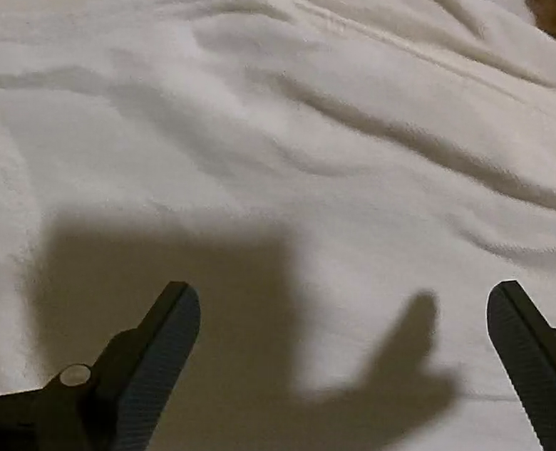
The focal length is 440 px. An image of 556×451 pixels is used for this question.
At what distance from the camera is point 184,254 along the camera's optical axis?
0.170 meters

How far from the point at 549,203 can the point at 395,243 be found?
67 mm

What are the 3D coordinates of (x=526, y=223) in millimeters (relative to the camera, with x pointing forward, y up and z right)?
(154, -2, 97)

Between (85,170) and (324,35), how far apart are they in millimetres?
115

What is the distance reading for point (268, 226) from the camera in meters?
0.166

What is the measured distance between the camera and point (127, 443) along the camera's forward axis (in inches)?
3.03

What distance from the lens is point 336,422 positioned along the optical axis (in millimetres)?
164

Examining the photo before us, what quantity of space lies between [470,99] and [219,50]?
104 mm

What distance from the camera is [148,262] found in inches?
6.76

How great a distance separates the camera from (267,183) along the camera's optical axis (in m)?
0.166

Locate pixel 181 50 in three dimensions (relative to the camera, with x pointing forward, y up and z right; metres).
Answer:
(0.168, 0.071, -0.042)

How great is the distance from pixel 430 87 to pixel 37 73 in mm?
178

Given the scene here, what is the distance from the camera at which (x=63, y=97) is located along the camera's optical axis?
17.5 centimetres

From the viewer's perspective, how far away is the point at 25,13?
0.178 m

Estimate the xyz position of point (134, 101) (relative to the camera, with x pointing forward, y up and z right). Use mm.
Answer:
(171, 49, -61)

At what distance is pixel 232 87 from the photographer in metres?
0.167

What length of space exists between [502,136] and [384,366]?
0.337 feet

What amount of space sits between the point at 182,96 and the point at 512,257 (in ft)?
0.482
